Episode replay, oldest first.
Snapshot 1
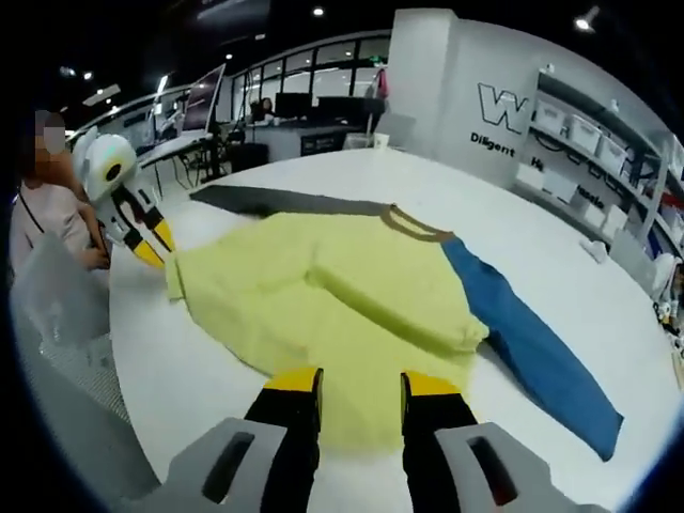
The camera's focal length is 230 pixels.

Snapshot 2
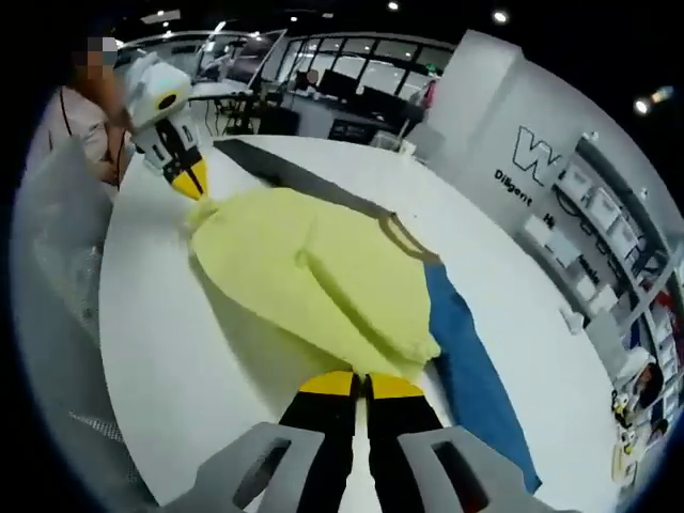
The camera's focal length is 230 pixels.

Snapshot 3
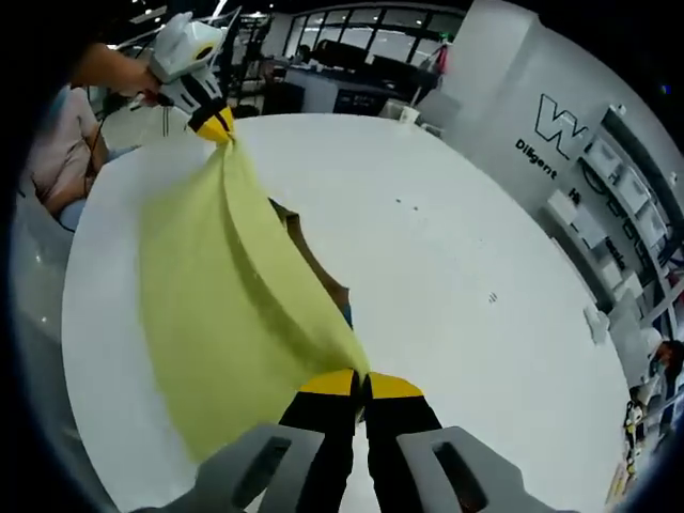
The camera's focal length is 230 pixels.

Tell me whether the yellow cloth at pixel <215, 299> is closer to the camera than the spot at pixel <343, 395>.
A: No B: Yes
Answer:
A
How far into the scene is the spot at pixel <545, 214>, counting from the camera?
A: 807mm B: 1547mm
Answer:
B
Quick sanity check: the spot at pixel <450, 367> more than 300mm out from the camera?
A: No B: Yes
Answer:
A
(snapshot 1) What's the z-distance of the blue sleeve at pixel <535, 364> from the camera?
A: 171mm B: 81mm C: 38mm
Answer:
A
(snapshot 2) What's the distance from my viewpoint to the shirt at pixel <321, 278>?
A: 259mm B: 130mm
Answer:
A
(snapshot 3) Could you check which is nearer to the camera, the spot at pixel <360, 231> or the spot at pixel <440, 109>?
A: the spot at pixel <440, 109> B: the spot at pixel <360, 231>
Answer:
B
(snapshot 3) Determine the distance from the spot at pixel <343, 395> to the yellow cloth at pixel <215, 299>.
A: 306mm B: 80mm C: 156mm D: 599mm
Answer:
C
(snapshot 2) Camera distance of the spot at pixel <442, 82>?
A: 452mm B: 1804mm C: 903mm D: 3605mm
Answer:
B
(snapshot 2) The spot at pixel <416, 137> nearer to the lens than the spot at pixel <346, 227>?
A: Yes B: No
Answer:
B
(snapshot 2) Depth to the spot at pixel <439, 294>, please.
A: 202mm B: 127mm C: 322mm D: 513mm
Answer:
C
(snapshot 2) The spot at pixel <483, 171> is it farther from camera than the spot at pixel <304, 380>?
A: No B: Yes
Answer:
B
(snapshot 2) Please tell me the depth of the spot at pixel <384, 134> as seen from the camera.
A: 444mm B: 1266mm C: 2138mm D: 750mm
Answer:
C
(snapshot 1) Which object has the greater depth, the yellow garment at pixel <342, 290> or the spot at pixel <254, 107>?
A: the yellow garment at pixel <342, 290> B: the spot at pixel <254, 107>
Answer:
B
